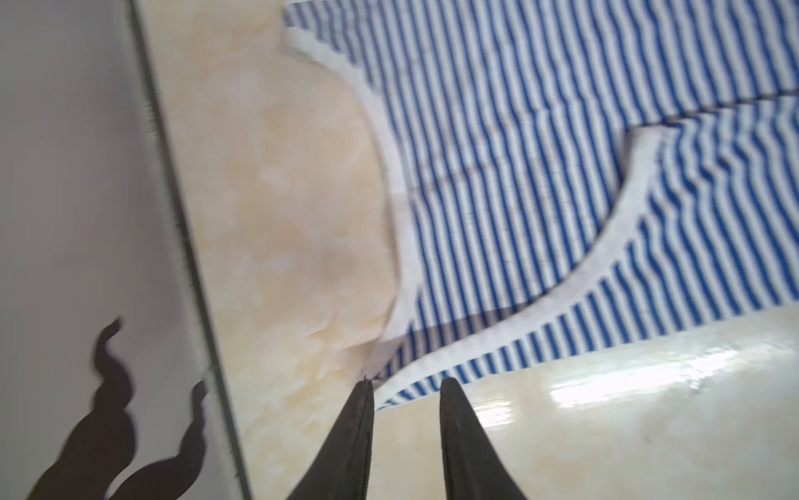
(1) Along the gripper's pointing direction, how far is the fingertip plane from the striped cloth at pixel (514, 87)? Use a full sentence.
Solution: Along the gripper's pointing direction, the striped cloth at pixel (514, 87) lies ahead of the fingertips by 13.6 centimetres.
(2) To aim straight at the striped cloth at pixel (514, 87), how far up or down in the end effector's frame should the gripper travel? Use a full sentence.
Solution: The TCP, moving up or down in the tool frame to center on the striped cloth at pixel (514, 87), needs to go 8.9 centimetres up.
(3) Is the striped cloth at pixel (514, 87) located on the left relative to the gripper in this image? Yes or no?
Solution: No
